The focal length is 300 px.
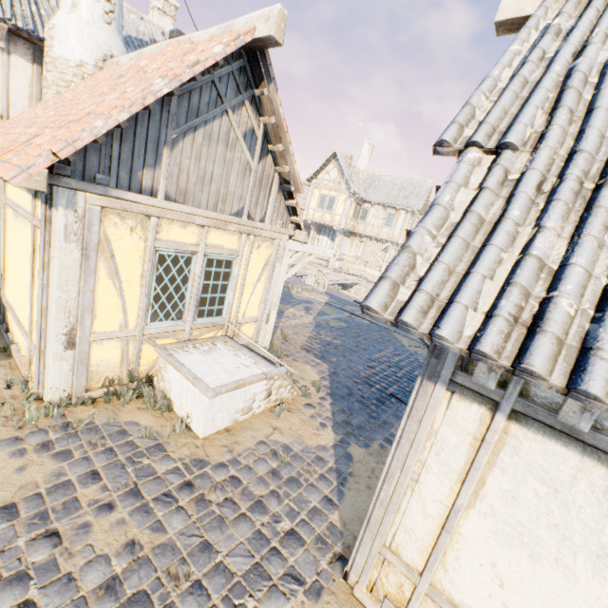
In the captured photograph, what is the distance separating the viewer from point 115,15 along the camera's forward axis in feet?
24.1

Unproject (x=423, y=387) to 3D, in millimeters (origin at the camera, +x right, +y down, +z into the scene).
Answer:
(984, 686, 2510)

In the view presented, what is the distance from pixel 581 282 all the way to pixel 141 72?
6.23 metres

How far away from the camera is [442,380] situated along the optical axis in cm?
239

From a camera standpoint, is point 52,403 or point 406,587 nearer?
point 406,587

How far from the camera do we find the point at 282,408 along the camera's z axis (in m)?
5.33

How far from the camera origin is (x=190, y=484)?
3664 mm

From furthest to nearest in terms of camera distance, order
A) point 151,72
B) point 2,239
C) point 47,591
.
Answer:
1. point 2,239
2. point 151,72
3. point 47,591

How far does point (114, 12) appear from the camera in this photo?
24.0 feet

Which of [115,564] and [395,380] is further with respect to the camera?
[395,380]

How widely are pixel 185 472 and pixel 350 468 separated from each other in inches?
92.0

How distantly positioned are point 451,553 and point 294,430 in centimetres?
299

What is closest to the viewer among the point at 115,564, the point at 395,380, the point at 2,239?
the point at 115,564

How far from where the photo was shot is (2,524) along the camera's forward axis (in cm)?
280

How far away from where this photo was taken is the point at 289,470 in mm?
4254

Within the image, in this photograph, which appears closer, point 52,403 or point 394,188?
point 52,403

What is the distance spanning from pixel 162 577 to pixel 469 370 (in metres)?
3.21

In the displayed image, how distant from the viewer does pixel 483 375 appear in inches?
85.2

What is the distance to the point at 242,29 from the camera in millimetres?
4266

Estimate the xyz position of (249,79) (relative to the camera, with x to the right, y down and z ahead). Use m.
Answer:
(-0.87, -3.57, 4.83)

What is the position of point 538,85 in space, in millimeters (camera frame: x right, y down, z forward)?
(1556, -1448, 2020)

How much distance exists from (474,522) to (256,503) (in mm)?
2395

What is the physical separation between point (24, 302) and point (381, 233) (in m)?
26.9
